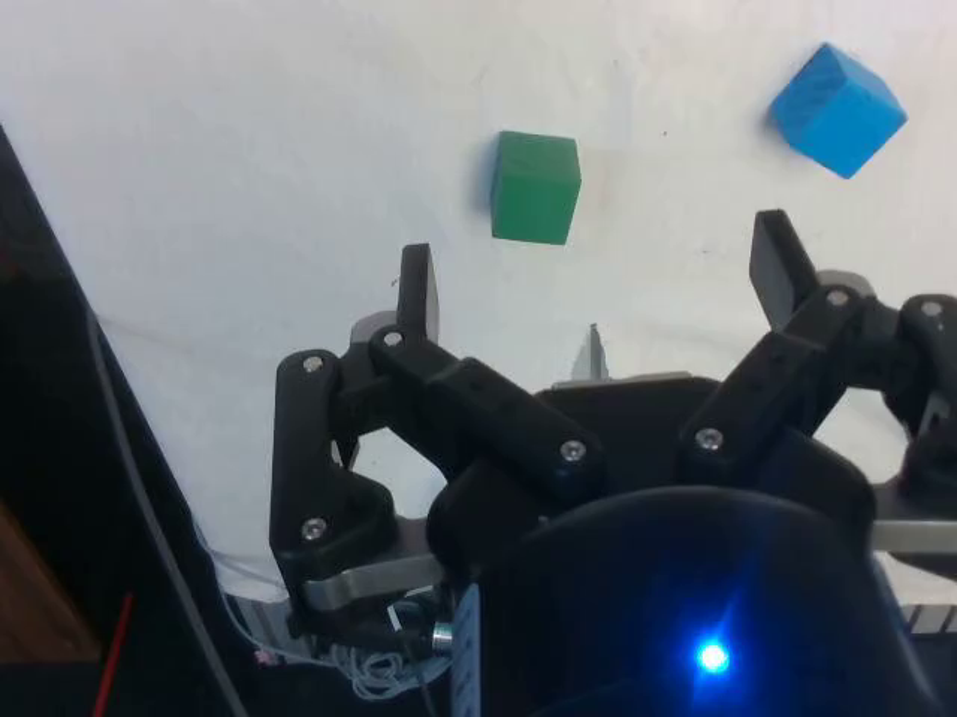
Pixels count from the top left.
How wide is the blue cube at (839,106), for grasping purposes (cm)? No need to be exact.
7
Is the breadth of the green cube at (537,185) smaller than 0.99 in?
No
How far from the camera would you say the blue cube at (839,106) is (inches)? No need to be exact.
21
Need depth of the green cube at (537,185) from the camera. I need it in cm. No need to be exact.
56
